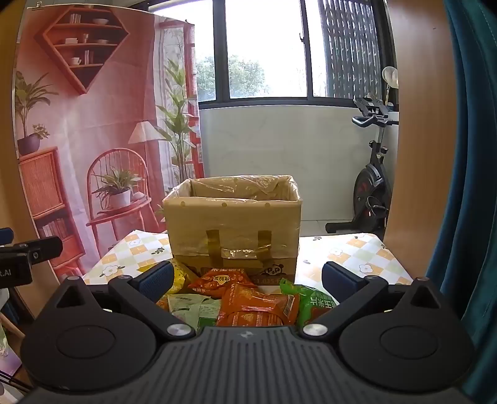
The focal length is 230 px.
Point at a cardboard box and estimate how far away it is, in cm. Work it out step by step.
Position in the image: (244, 220)
Opposite edges: (167, 230), (299, 230)
Size in the image = 299 - 167 = 132 px
Physical size ~ 28.7 cm
Distance = focal length * physical size / size in the image = 230 * 28.7 / 132 = 50.0 cm
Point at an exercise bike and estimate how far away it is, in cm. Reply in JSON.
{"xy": [371, 188], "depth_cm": 135.7}
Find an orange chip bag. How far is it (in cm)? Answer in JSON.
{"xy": [213, 285], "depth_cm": 42.9}
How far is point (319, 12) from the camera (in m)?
1.443
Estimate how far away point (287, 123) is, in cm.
170.4
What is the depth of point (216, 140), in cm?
180.3
